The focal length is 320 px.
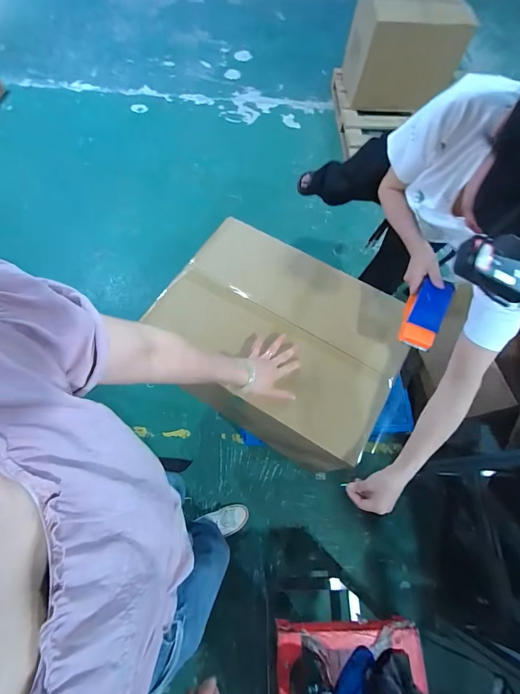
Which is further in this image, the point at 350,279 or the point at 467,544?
the point at 467,544

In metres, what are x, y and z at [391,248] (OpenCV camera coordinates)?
(0.427, -0.319, 1.027)

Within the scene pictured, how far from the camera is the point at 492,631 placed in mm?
1052

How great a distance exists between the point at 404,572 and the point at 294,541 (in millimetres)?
420

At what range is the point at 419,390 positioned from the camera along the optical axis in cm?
114.4

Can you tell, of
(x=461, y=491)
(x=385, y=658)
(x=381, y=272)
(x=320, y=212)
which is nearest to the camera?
(x=385, y=658)

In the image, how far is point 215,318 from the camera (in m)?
0.733

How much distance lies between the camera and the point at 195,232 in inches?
71.82

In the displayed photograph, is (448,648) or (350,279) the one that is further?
(448,648)

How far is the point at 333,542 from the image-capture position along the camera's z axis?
119.9 centimetres

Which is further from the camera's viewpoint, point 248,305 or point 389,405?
point 389,405

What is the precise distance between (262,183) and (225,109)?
33.77 inches

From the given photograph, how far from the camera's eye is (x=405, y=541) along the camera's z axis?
1.225 meters

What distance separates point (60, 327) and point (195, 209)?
184.1cm

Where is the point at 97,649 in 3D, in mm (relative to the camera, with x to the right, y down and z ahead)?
(-110, 204, 214)

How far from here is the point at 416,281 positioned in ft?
2.150

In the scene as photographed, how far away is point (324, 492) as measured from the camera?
127.2 cm

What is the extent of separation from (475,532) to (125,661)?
156.7 centimetres

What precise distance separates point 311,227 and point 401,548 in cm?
161.8

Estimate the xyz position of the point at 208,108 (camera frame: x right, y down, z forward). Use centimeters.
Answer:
(-38.1, -175.5, 233.6)

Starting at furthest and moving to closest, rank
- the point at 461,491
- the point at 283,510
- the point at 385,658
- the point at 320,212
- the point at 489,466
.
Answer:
the point at 320,212
the point at 461,491
the point at 283,510
the point at 489,466
the point at 385,658

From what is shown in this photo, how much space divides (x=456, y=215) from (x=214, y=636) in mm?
1332

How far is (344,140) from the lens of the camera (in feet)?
7.221
